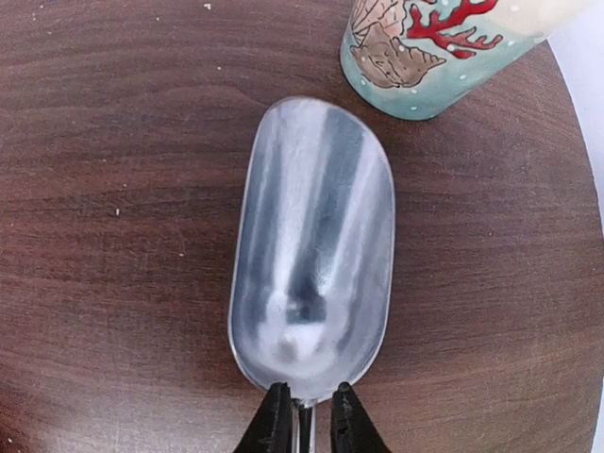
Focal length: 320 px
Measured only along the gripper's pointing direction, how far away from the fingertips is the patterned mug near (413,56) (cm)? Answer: 7.4cm ahead.
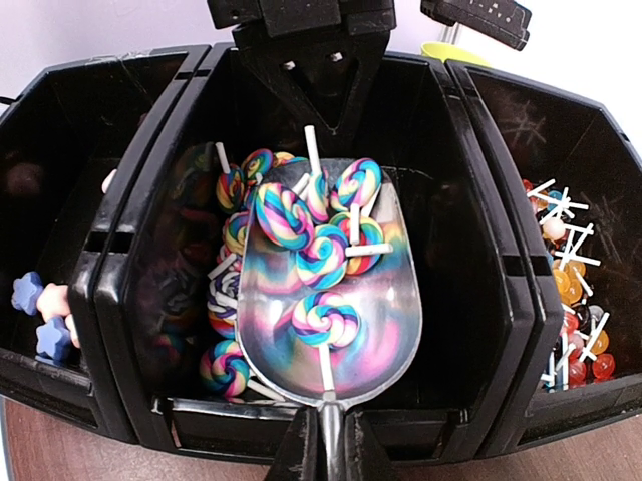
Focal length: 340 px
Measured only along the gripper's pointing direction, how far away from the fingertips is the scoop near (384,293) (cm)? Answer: 3.1cm ahead.
